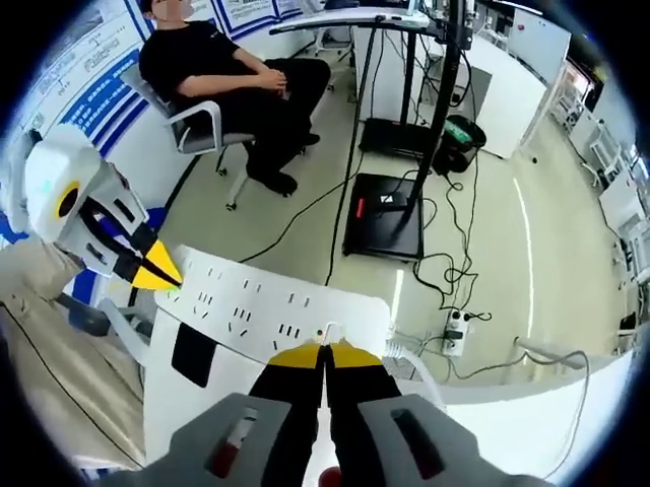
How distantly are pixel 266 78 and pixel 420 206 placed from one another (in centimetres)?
89.2

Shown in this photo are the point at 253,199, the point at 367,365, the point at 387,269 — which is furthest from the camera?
the point at 253,199

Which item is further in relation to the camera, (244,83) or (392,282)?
(392,282)

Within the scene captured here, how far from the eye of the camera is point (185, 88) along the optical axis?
474mm

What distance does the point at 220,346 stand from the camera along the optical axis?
16.0cm

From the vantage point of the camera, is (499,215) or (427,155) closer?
(427,155)

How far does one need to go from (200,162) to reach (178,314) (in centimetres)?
166.6

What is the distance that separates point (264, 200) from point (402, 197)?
0.740 m

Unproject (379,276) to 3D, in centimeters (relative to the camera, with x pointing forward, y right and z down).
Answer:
(91.7, 24.0, 13.5)

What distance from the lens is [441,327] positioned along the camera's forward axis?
0.788 metres

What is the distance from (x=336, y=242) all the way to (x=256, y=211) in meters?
0.486

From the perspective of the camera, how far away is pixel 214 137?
627 millimetres

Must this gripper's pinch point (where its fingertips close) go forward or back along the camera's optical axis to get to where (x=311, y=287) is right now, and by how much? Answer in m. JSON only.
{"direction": "forward", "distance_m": 0.035}

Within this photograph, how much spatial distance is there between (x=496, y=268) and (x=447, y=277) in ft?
1.066

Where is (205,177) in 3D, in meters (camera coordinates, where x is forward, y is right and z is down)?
(1.315, -0.866, -0.501)

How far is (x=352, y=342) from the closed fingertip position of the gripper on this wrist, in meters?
0.021

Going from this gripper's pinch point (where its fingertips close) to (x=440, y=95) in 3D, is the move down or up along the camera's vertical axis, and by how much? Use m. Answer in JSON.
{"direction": "up", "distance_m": 0.429}

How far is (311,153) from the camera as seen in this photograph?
1.250 metres

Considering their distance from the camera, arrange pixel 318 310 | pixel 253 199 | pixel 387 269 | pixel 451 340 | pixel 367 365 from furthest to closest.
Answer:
pixel 253 199, pixel 387 269, pixel 451 340, pixel 318 310, pixel 367 365

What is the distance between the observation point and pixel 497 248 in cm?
87.7

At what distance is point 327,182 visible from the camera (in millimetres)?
1149

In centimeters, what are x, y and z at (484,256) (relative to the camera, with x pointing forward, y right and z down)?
(87.2, 82.5, 5.3)

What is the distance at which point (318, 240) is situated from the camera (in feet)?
3.372

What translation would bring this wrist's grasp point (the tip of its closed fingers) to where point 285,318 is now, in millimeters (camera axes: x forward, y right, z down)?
(26, -41, 0)

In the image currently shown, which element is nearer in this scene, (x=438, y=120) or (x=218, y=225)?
(x=438, y=120)

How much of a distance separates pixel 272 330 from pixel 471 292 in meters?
1.008

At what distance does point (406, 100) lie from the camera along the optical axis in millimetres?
810
